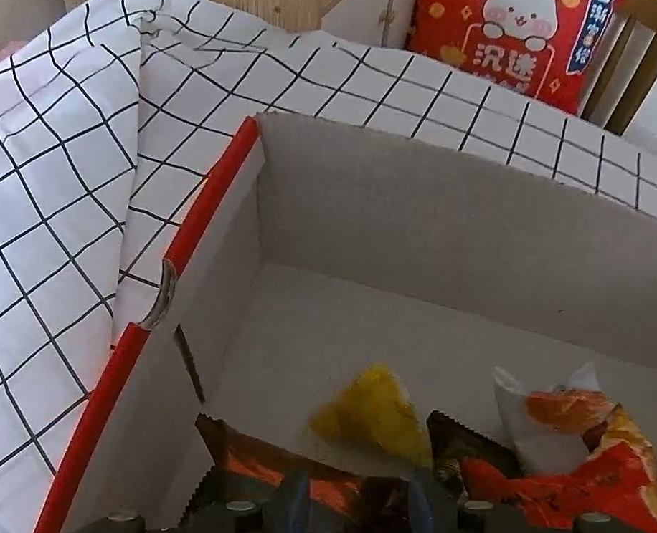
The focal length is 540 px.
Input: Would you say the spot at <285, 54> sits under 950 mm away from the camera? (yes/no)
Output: yes
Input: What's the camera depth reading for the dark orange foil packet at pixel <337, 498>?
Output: roughly 197 mm
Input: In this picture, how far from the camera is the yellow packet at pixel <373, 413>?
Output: roughly 229 mm
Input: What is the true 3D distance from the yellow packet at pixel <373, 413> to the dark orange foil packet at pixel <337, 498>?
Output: roughly 45 mm
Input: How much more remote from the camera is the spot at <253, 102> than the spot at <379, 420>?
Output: roughly 189 mm
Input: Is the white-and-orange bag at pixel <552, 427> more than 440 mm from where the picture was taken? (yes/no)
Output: no
